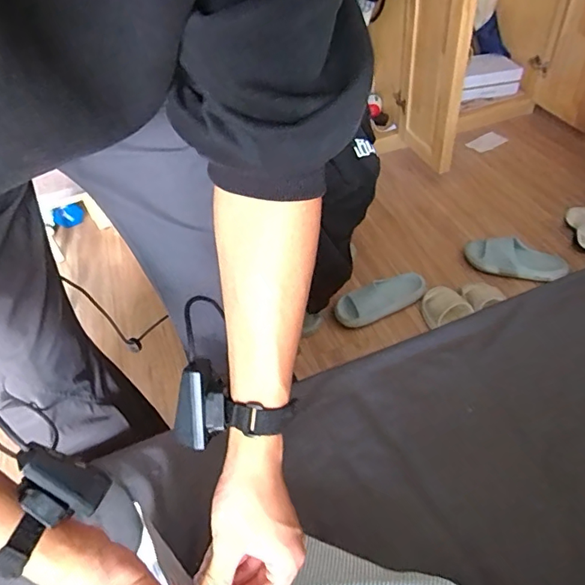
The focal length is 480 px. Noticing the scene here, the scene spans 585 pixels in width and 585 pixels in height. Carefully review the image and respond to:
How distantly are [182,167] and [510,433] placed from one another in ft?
1.713

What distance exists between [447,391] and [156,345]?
0.840m

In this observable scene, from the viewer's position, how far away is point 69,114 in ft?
0.876

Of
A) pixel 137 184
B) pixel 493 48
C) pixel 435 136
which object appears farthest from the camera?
pixel 493 48

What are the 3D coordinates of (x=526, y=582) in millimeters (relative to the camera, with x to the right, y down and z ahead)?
(232, 288, 474)

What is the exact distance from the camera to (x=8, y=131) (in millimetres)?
233

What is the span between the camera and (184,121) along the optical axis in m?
0.321

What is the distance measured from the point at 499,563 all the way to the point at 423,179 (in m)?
1.466

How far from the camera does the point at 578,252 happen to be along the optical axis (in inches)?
53.05

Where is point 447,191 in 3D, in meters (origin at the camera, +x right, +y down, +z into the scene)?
(0.542, -0.353, 1.672)

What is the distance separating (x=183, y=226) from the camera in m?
0.587

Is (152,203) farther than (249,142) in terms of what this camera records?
Yes

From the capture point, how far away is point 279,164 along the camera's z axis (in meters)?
0.304

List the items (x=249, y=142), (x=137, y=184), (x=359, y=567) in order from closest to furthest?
(x=249, y=142)
(x=359, y=567)
(x=137, y=184)

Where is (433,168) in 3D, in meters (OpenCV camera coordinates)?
(0.492, -0.433, 1.666)

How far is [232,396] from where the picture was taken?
39.8cm

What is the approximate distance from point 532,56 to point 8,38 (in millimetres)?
2180

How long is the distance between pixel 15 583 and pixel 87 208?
4.413 feet

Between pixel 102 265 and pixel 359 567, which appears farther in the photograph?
pixel 102 265

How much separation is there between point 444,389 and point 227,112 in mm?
508

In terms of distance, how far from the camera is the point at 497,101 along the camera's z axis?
2005 mm

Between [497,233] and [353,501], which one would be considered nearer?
[353,501]

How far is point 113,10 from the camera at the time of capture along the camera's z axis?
24.5cm
